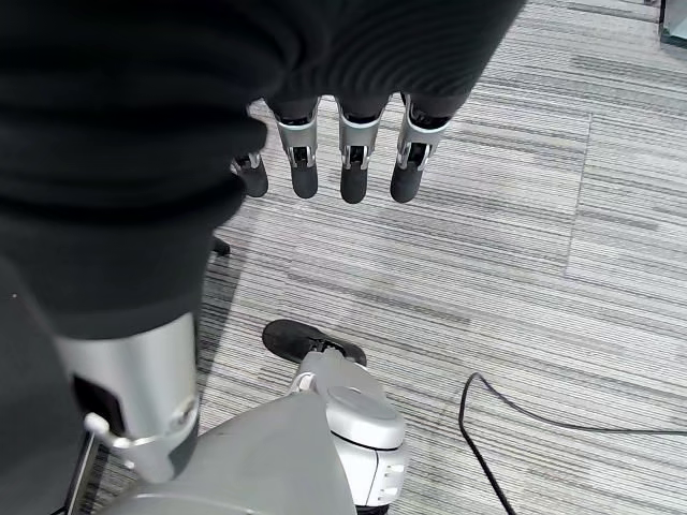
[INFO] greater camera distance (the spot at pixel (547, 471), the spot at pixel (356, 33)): The spot at pixel (547, 471)
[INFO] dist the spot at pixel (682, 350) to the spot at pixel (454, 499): 43 cm
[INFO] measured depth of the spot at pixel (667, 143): 58 cm
